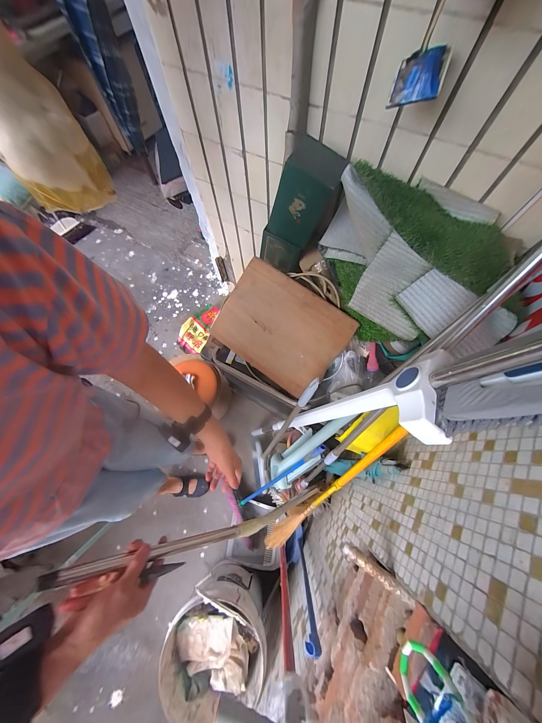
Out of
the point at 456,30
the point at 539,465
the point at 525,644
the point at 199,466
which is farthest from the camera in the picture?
the point at 199,466

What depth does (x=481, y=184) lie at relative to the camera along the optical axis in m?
0.54

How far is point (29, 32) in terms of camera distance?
3.763ft

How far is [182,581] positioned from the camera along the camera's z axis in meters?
1.05

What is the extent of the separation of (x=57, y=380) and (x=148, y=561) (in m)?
0.34

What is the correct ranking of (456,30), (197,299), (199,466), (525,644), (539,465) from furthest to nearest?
1. (197,299)
2. (199,466)
3. (456,30)
4. (539,465)
5. (525,644)

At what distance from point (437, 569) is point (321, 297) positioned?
2.055 feet

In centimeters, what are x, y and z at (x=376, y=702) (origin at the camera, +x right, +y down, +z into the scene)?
(17.8, 57.5, 39.7)

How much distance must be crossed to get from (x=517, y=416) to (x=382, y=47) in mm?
713

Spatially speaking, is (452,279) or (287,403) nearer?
(452,279)

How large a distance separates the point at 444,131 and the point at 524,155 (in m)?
0.16

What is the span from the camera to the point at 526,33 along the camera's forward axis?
14.56 inches

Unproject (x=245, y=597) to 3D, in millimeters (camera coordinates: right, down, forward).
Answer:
(-89, 817, 816)

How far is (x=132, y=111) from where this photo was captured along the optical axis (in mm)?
564

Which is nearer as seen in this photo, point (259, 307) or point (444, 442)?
point (444, 442)

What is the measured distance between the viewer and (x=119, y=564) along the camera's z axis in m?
0.36

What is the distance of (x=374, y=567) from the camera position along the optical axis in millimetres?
465

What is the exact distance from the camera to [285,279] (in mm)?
715

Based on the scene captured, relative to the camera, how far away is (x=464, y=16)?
37.9 cm

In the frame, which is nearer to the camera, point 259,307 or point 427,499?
point 427,499

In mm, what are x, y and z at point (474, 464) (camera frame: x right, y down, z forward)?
(361, 182, 417)

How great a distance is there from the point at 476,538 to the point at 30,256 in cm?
63.8

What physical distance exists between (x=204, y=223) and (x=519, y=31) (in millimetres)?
1057
